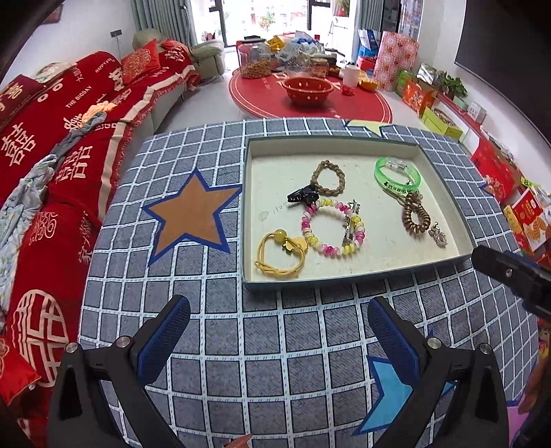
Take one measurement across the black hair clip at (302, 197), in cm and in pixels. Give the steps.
Physical size ≈ 3.4 cm
Opposite edges: (291, 203), (317, 191)
Size in pixels = √((317 − 291)² + (203 − 191)²) = 29 px
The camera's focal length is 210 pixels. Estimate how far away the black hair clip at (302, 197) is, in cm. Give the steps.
Depth = focal length × physical size / size in pixels = 210 × 3.4 / 29 = 24.6 cm
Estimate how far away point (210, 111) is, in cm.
148.6
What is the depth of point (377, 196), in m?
0.261
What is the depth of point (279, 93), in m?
0.694
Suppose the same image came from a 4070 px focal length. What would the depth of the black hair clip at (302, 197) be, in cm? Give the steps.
Depth = focal length × physical size / size in pixels = 4070 × 3.4 / 29 = 477.2 cm
